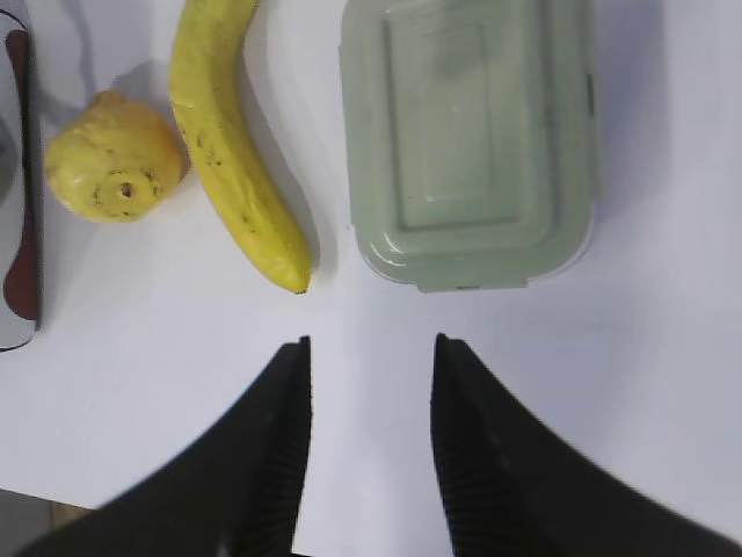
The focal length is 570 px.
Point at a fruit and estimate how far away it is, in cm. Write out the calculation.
Location: (114, 173)
Endpoints: (70, 210), (161, 117)
Span in pixels = sqrt((161 - 70)^2 + (210 - 117)^2) = 130 px
Physical span: about 7.4 cm
Distance from the camera = focal length * physical span / span in pixels = 570 * 7.4 / 130 = 32.4 cm
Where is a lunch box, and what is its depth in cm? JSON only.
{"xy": [471, 139], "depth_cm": 23.7}
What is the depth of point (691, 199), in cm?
26.0
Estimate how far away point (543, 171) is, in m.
0.228
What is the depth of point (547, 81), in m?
0.225
